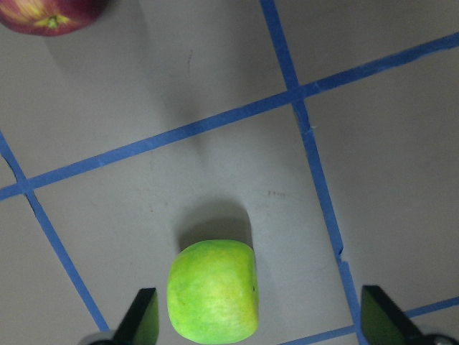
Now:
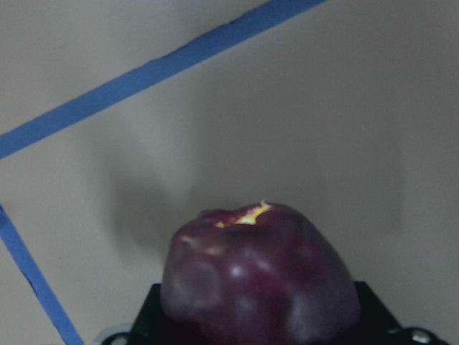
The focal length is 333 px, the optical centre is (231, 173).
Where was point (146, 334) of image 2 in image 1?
on the gripper
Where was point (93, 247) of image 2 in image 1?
out of view
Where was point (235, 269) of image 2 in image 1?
out of view
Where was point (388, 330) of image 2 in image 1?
on the gripper
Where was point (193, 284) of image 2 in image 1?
out of view
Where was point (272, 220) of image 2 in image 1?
out of view
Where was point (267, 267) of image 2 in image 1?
out of view
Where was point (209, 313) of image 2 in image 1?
out of view
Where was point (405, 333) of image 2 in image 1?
on the gripper
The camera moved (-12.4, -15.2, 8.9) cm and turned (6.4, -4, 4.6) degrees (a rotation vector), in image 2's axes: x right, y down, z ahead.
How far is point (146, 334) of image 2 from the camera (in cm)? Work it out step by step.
In image 1: it moves with the camera, so can't triangulate
Depth by eye ≈ 11.2 cm
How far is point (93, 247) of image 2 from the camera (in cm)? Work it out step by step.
In image 1: out of view, so can't triangulate
Depth by eye ≈ 16.2 cm
